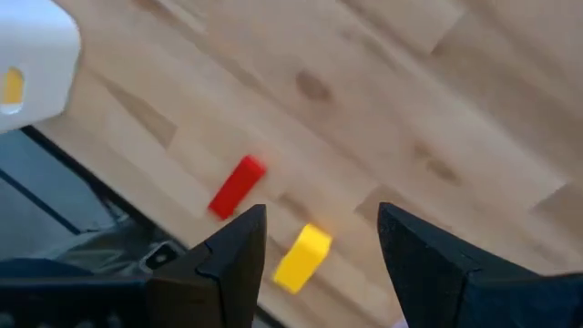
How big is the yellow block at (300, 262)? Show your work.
Actual size ≈ 6.9 cm
Opposite edges: (284, 287), (322, 231)
Size in pixels = √((322 - 284)² + (287 - 231)²) = 68 px
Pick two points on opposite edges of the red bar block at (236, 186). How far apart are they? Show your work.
Actual size ≈ 2.3 cm
Opposite edges: (228, 180), (246, 194)
Size in pixels = √((246 - 228)² + (194 - 180)²) = 23 px
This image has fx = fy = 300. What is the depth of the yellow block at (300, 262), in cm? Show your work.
Distance from the camera = focal length × actual size / size in pixels = 300 × 6.9 / 68 = 30.4 cm
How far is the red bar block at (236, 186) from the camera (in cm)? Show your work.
Distance from the camera = focal length × actual size / size in pixels = 300 × 2.3 / 23 = 30.0 cm
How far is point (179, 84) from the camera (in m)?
0.282
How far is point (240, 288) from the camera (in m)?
0.074
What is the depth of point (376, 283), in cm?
30.4
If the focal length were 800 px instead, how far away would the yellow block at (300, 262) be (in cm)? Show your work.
Distance from the camera = focal length × actual size / size in pixels = 800 × 6.9 / 68 = 81.2 cm
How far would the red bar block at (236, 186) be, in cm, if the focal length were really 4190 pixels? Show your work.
Distance from the camera = focal length × actual size / size in pixels = 4190 × 2.3 / 23 = 419.0 cm
